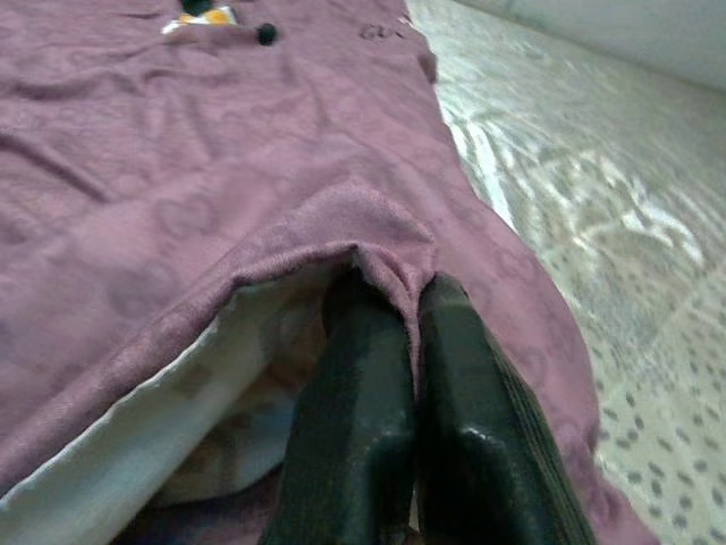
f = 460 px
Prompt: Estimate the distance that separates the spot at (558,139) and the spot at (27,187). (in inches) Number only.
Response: 22.2

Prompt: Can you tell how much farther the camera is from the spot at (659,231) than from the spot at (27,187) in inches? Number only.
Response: 9.4

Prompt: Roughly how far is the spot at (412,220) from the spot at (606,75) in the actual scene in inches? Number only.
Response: 44.6

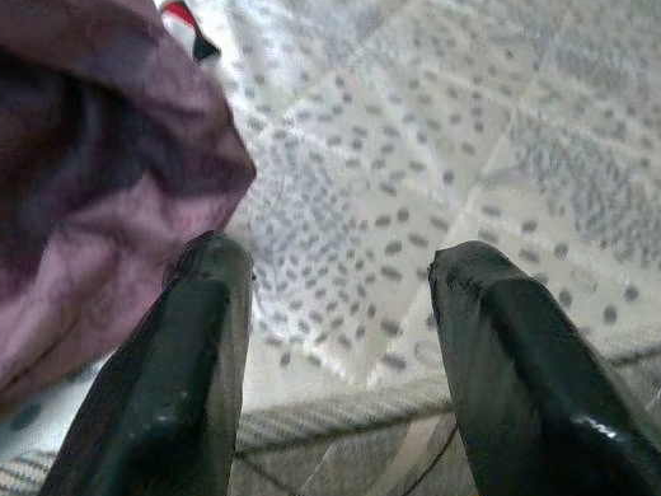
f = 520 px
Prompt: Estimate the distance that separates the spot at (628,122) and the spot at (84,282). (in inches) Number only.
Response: 12.0

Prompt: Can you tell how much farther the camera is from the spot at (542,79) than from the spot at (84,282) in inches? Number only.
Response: 7.0

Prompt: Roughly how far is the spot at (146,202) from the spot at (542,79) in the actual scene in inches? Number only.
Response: 10.7

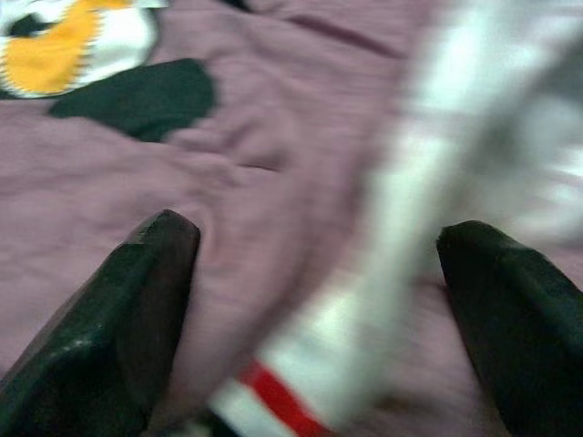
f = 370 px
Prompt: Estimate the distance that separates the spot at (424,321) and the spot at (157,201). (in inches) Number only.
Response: 3.5

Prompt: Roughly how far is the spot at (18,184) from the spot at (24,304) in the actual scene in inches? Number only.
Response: 2.3

